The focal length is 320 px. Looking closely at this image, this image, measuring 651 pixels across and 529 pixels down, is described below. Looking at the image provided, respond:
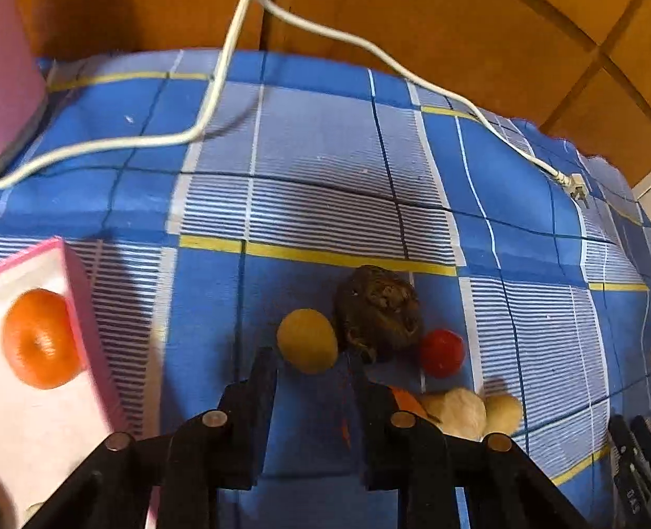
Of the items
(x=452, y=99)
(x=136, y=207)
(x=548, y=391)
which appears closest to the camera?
(x=136, y=207)

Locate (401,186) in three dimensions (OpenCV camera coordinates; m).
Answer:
(0.052, -0.053, 0.213)

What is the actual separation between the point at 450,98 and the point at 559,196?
14.0cm

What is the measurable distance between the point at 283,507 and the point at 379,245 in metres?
0.146

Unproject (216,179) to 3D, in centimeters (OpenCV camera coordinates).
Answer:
(-6.2, -4.9, 17.3)

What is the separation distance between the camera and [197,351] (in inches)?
5.17

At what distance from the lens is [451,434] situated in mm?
124

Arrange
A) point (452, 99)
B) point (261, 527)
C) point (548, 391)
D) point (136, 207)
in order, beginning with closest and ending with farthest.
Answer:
point (261, 527), point (136, 207), point (548, 391), point (452, 99)

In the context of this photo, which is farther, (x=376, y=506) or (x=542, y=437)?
(x=542, y=437)

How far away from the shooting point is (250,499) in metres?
0.108

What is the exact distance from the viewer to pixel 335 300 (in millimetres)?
149

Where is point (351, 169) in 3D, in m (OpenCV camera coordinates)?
(0.017, -0.062, 0.206)

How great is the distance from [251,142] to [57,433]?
0.652 ft

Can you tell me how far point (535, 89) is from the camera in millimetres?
297

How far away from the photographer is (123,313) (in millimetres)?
128

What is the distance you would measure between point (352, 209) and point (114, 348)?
14.7 cm

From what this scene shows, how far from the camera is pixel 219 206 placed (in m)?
0.165

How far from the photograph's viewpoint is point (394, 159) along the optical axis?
22.4 cm

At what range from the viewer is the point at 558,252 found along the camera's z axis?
0.785ft

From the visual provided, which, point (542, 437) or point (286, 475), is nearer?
point (286, 475)

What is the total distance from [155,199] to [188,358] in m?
0.088

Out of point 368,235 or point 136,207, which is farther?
point 368,235
